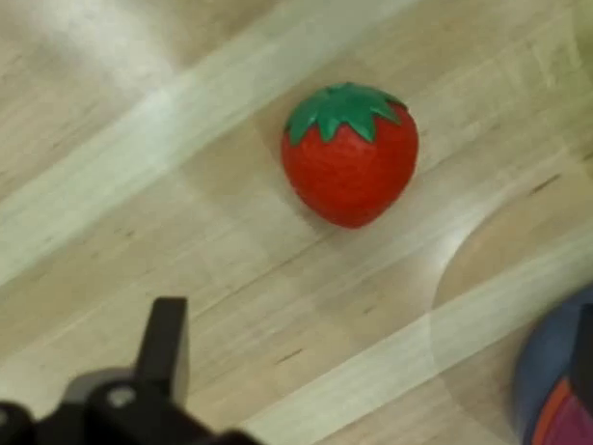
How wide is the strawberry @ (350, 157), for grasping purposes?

Just about 44 millimetres.

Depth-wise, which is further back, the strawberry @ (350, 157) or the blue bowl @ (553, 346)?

The blue bowl is further.

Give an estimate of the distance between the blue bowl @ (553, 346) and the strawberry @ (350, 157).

I'd say 118 millimetres.

